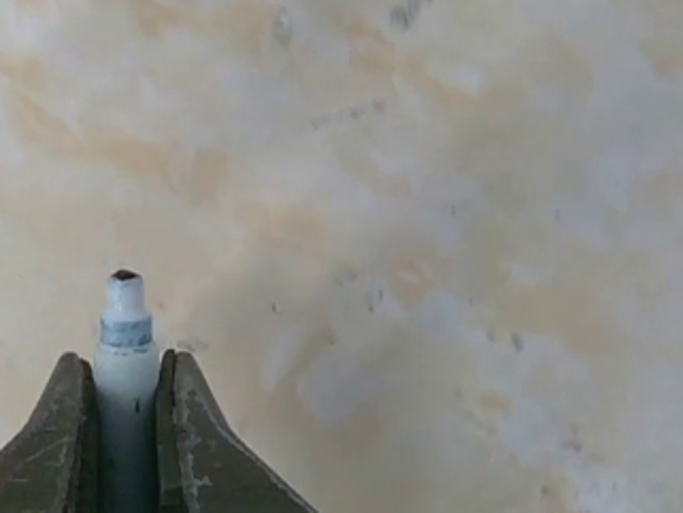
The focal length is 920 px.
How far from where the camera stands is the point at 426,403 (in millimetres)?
188

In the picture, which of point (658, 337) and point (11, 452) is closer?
point (11, 452)

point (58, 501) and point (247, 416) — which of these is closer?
point (58, 501)

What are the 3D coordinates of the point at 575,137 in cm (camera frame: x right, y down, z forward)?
(4.3, -2.3, 18.4)

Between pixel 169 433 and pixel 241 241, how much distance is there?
3.40 inches

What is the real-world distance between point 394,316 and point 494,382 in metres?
0.02

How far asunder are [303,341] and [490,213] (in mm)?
44

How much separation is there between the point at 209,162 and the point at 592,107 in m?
0.07

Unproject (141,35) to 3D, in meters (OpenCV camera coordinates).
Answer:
(-0.042, -0.047, 0.189)

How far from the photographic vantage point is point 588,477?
18.7 cm

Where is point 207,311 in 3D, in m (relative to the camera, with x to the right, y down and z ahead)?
(-0.028, 0.011, 0.190)

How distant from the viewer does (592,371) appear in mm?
186

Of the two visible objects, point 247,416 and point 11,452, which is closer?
point 11,452

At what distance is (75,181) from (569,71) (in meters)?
0.10

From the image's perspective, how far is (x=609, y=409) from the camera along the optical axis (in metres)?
0.19

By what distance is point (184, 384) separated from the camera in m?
0.12

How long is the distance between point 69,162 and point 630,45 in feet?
0.37

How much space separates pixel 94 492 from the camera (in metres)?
0.09

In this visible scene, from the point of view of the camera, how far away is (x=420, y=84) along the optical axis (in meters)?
0.19

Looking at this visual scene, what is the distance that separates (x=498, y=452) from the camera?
0.616 feet

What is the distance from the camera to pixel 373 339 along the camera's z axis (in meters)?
0.19
